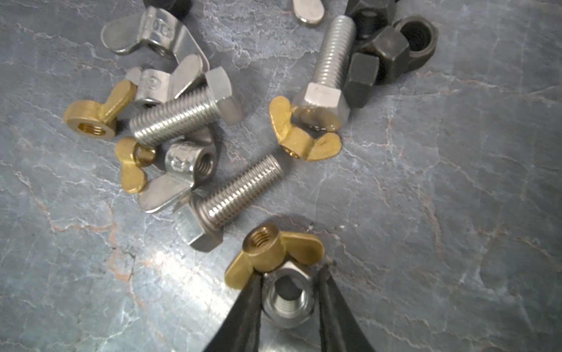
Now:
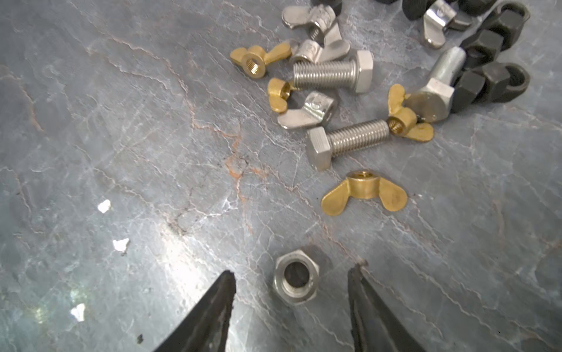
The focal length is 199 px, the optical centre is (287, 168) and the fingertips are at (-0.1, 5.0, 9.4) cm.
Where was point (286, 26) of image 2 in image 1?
[119, 52]
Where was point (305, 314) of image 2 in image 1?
out of view
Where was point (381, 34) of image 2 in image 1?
[252, 18]
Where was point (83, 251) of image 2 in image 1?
out of view
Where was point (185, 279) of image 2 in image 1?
out of view
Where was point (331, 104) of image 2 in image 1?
[200, 155]
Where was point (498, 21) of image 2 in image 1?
out of view
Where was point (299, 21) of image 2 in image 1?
[130, 42]
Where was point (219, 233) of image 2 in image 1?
out of view
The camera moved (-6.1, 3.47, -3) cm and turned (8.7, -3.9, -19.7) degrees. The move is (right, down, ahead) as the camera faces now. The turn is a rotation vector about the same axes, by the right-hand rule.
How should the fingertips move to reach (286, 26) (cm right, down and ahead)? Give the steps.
In image 1: (119, 52)
Lens distortion: small
Corrected for the turn = (119, 52) rotated by (-8.7, 3.9, 19.7) degrees = (191, 53)
Shift in x = 191 - 286 = -95 px
Pixels from centre = 191 - 287 = -96 px
Depth = (focal length × move right - pixels from centre × move ahead) / shift = (199 × (-6.1) - (-96) × (-3)) / (-95) = (-1213.9 - 288) / (-95) = -1501.9 / (-95) = 15.8 cm
Right of the camera ≈ -0.1 cm
Down from the camera ≈ -10.6 cm
Offset = (right, down, depth) - fingertips = (-0.1, -10.6, 15.8) - (-0.1, 5.0, 9.4) = (0.0, -15.6, 6.4) cm
Would the fingertips close on that exact spot? no
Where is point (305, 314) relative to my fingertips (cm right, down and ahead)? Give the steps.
In image 1: out of view, so can't triangulate
Depth by eye ≈ 11.1 cm
Right of the camera ≈ 1.0 cm
Down from the camera ≈ 7.6 cm
Offset = (right, down, depth) - fingertips = (1.0, 7.6, 11.1) - (-0.1, 5.0, 9.4) = (1.1, 2.6, 1.7) cm
Would the fingertips close on that exact spot? no
